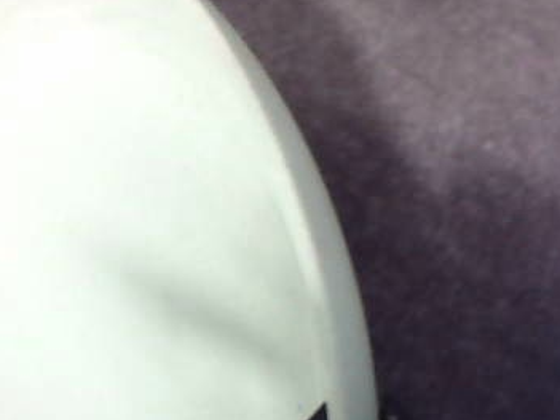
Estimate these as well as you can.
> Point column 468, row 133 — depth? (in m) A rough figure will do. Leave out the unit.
0.14
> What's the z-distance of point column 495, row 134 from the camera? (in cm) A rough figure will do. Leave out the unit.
14
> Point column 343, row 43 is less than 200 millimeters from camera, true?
yep
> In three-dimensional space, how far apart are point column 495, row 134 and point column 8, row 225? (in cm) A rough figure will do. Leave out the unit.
14
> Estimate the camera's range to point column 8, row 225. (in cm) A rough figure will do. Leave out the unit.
21
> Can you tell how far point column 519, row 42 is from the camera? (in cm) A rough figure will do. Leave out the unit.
13
